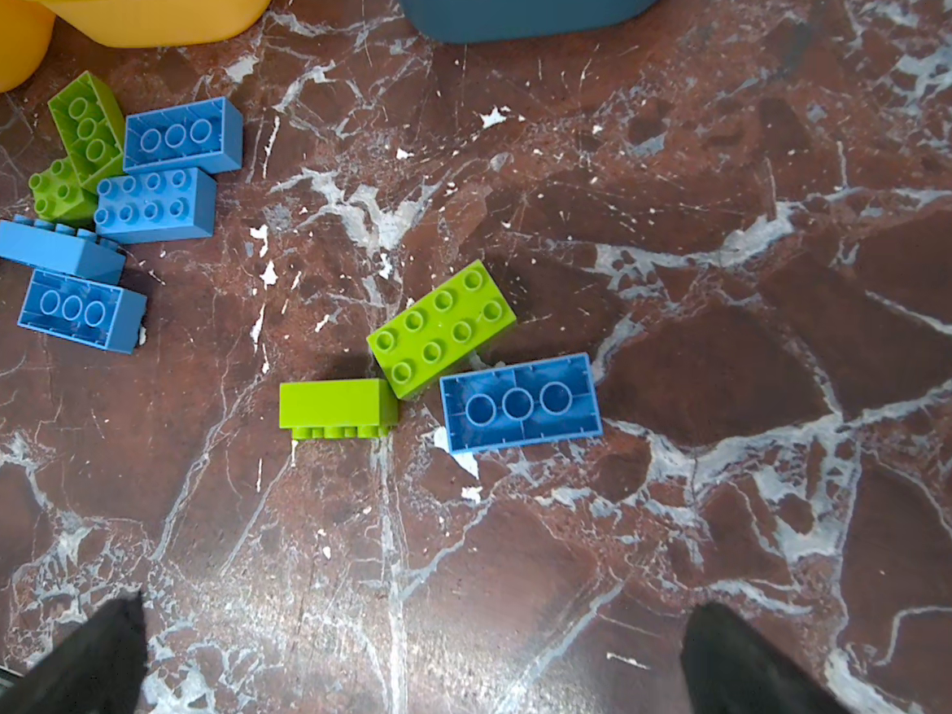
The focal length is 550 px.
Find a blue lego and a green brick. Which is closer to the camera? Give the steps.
Blue lego: pixel (159, 204), depth ≈ 30.0 cm
Green brick: pixel (435, 334), depth ≈ 25.2 cm
Comparison: 25.2 < 30.0
Closer to the camera: green brick
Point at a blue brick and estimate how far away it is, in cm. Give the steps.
Location: (517, 405)
Edge pixels: (444, 417), (594, 393)
Size in the image = √((594 − 444)² + (417 − 393)²) = 152 px
Physical size ≈ 6.6 cm
Depth = focal length × physical size / size in the image = 550 × 6.6 / 152 = 23.9 cm
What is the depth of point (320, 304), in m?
0.29
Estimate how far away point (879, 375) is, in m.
0.22
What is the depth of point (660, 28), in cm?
27.0
